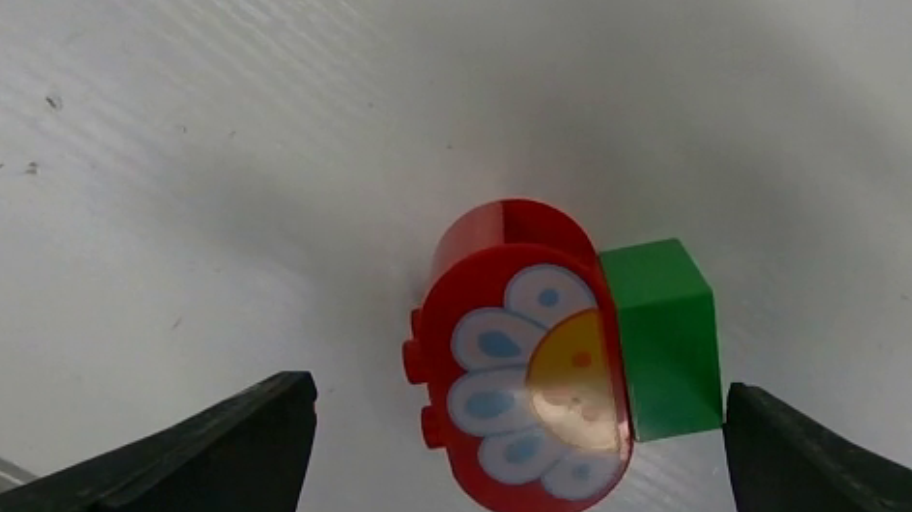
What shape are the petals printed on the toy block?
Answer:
They are rounded, teardrop-like shapes.
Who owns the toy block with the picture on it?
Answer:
I can't tell who owns it from this photo.
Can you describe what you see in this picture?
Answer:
I see a red toy block printed with a smiling flower next to a green block on a pale surface, with dark gripper fingers on either side.
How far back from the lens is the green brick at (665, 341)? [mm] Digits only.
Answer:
146
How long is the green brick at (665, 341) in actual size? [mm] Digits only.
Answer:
42
